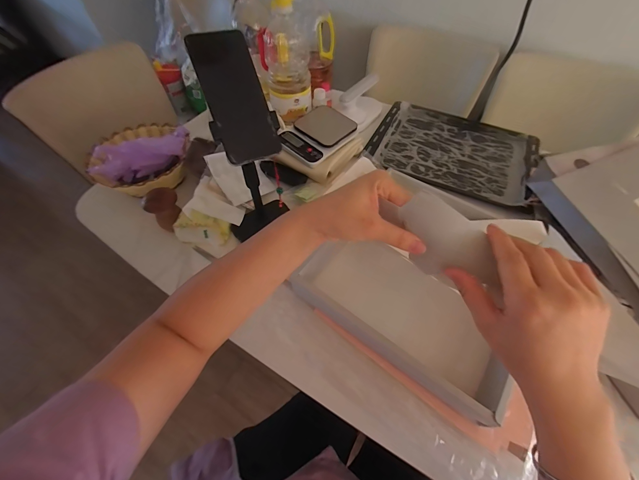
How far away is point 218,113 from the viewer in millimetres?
367

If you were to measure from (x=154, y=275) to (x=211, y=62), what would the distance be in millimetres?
387

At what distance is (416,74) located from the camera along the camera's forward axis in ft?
3.492

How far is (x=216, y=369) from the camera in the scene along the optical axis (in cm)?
111.8

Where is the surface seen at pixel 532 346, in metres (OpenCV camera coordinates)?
(0.162, 0.081, 0.214)

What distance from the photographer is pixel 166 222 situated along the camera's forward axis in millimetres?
555

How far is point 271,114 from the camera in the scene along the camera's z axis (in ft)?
1.276

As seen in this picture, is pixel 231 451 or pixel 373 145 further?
pixel 373 145

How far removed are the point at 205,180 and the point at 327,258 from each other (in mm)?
289

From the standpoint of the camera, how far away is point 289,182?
2.275 feet

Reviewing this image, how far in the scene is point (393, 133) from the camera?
2.483 ft

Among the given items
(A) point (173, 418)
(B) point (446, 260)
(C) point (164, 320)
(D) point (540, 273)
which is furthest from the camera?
(A) point (173, 418)

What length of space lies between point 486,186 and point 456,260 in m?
0.472

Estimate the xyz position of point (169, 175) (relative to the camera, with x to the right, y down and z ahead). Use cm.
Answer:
(-31.0, -13.5, 59.2)

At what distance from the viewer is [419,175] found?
670mm

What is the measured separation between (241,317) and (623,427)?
1.760 ft

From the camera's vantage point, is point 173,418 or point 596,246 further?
point 173,418

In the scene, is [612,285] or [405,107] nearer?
[612,285]

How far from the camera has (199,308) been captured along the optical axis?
0.314 meters

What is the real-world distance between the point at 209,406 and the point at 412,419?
96.0 centimetres

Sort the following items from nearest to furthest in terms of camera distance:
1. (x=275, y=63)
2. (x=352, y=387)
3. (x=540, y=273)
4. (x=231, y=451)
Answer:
(x=540, y=273), (x=352, y=387), (x=231, y=451), (x=275, y=63)

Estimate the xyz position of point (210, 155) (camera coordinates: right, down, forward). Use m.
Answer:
(-0.212, -0.164, 0.554)

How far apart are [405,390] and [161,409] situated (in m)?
0.322
